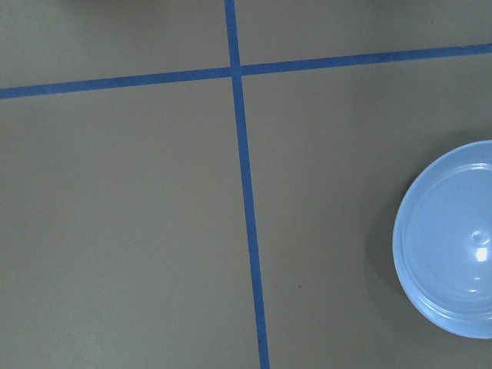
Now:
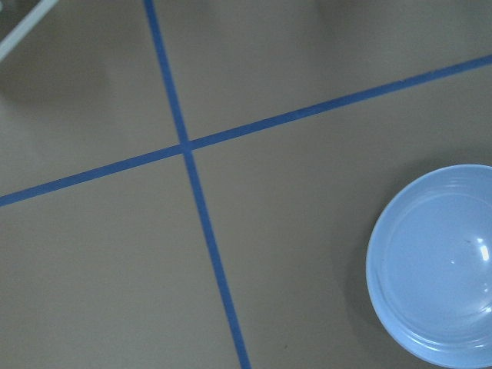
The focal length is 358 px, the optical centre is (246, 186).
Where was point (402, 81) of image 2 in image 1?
[464, 47]
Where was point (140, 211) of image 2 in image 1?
[179, 128]
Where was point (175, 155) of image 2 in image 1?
[224, 78]
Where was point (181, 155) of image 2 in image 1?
[230, 79]
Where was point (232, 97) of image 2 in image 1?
[292, 29]
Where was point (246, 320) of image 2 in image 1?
[264, 255]
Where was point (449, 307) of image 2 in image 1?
[462, 277]
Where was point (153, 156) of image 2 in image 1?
[202, 74]
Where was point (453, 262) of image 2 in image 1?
[475, 235]
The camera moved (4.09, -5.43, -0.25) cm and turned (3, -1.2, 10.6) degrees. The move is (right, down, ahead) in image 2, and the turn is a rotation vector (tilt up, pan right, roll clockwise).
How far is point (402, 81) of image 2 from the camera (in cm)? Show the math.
Same point in image 1: (464, 47)
Lens distortion: small
With the camera's turn undone = (464, 47) rotated by (-3, 1.2, -10.6) degrees = (442, 29)
Disparity in y = 29 − 81 = -52 px
Pixels from centre = 29 − 186 = -157 px
Depth = (focal length × move down − pixels from centre × move ahead) / disparity = (358 × (-5.43) − (-157) × (-0.25)) / (-52) = (-1943.94 − 39.25) / (-52) = -1983.19 / (-52) = 38.1 cm
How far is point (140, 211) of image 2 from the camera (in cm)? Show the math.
Same point in image 1: (179, 128)
Lens distortion: small
With the camera's turn undone = (179, 128) rotated by (-3, 1.2, -10.6) degrees = (179, 160)
Disparity in y = 160 − 211 = -51 px
Pixels from centre = 160 − 186 = -26 px
Depth = (focal length × move down − pixels from centre × move ahead) / disparity = (358 × (-5.43) − (-26) × (-0.25)) / (-51) = (-1943.94 − 6.5) / (-51) = -1950.44 / (-51) = 38.2 cm
